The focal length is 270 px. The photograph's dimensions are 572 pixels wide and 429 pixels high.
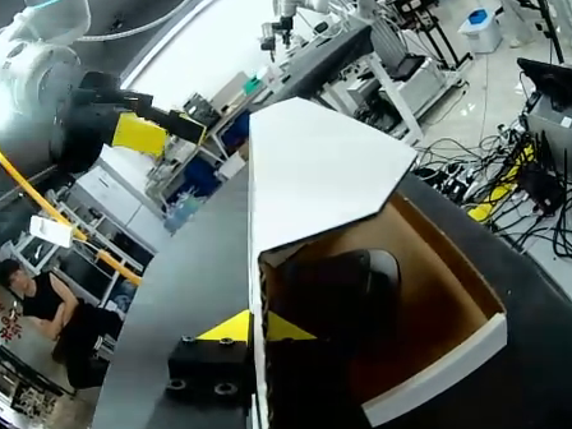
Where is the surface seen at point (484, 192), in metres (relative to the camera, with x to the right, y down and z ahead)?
(0.848, -0.094, 0.915)

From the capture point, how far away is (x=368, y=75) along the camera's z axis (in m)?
1.895

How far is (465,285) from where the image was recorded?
12.9cm

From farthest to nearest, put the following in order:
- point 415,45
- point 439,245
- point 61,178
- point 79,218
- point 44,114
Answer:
1. point 61,178
2. point 79,218
3. point 415,45
4. point 44,114
5. point 439,245

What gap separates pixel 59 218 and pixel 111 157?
4.130 metres

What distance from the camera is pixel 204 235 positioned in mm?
549

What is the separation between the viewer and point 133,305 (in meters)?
0.614

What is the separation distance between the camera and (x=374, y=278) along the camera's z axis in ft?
0.598

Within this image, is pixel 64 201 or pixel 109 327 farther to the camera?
pixel 64 201

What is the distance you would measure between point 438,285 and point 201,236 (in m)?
0.507

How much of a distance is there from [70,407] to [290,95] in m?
4.847

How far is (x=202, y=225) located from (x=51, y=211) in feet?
2.826

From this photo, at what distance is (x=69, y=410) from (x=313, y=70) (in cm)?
501.3

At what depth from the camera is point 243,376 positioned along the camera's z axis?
0.069 meters

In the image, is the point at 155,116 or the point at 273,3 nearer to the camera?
the point at 155,116

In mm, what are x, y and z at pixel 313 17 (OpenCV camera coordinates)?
(521, -3123, 3440)

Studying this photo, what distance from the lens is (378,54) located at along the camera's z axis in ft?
5.143

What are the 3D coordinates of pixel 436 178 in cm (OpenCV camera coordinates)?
(74.0, -17.6, 117.0)

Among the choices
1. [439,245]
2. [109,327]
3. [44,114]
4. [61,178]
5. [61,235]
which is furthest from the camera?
[61,178]

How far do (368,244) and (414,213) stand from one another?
4.5cm

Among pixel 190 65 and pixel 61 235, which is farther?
pixel 190 65

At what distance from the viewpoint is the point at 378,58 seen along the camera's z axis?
5.218 feet

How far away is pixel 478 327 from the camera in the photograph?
10.8 centimetres
